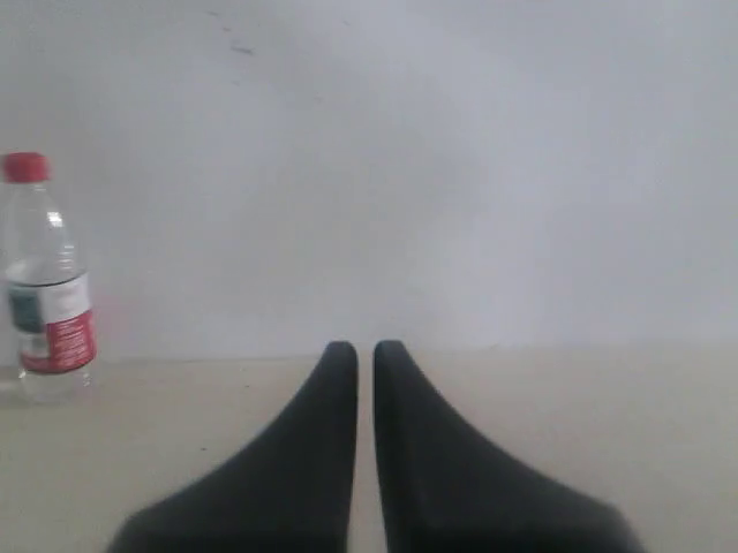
From where this photo was taken, how far away is pixel (341,197)? Measure in cm. No need to be exact. Use a full sentence.
=> From the viewpoint of this photo, pixel (341,197) is 59 cm away.
What's the camera's distance to pixel (572,293)? Measure in cm. No need to be exact. Use a full sentence.
=> Pixel (572,293) has a depth from the camera of 70 cm.
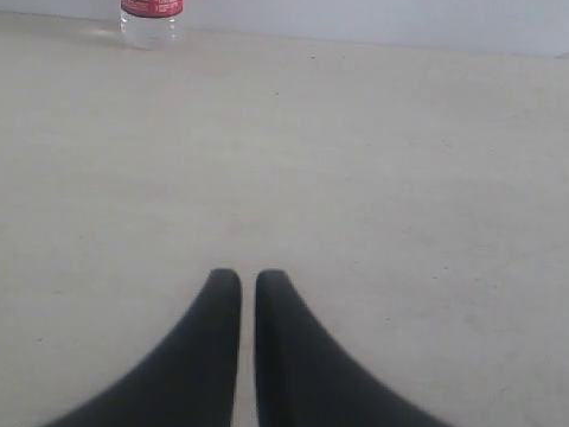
From where this photo was taken, how far away is pixel (261,225)? Measure in cm. No need to be exact. Use a full sentence.
=> From the viewpoint of this photo, pixel (261,225) is 40 cm away.
What's the camera's distance to pixel (477,285)? Measure in cm. No need to be exact. Use a full sentence.
=> Pixel (477,285) has a depth from the camera of 38 cm.
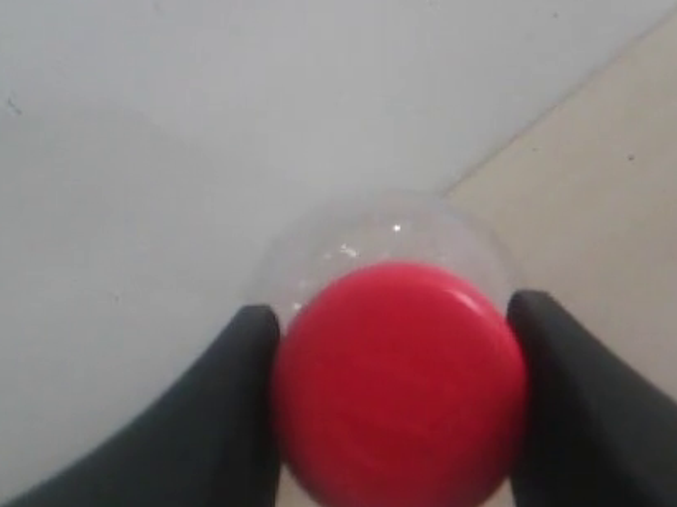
From where this photo was taken, how far away is the red cap located at (399,390)? Measure in cm. No need to be exact. Use a full sentence.
=> From the viewpoint of this photo, the red cap located at (399,390) is 11 cm away.
What's the camera's distance to pixel (348,30)? Measure in cm. No need to be exact. Use a full sentence.
=> Pixel (348,30) has a depth from the camera of 32 cm.
